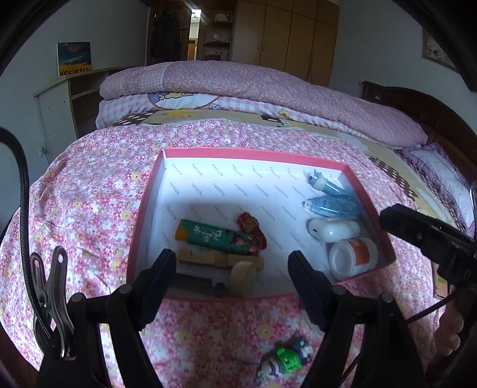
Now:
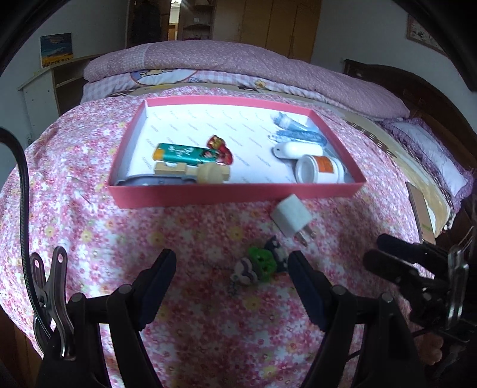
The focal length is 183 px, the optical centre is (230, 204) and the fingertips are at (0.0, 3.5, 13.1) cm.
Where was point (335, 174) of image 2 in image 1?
[370, 262]
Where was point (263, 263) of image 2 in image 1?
[289, 365]
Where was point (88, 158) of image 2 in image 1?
[98, 221]
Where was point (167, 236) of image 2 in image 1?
[195, 335]
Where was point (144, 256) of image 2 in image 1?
[172, 352]
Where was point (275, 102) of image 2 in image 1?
[310, 156]
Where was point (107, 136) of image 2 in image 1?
[120, 190]
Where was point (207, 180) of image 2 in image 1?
[241, 288]
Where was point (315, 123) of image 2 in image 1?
[349, 181]
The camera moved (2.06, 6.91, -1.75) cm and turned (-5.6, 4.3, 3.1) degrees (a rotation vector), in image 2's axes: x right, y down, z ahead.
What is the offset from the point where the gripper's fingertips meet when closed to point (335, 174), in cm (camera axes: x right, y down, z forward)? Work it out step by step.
In image 1: (370, 262)
Lens distortion: too large to triangulate
Depth ≈ 16.8 cm
Right of the camera ≈ 11.0 cm
Down from the camera ≈ -3.2 cm
Offset = (right, down, depth) − fingertips = (11.0, -3.2, 16.8) − (0.0, 3.5, 13.1) = (11.0, -6.7, 3.7) cm
Between the fingers? no
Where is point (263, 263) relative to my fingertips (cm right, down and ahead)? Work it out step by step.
In image 1: (289, 365)
Lens distortion: too large to triangulate
Depth ≈ 12.6 cm
Right of the camera ≈ 2.4 cm
Down from the camera ≈ 4.3 cm
Offset = (right, down, depth) − fingertips = (2.4, 4.3, 12.6) − (0.0, 3.5, 13.1) = (2.4, 0.8, -0.5) cm
Between the fingers? maybe
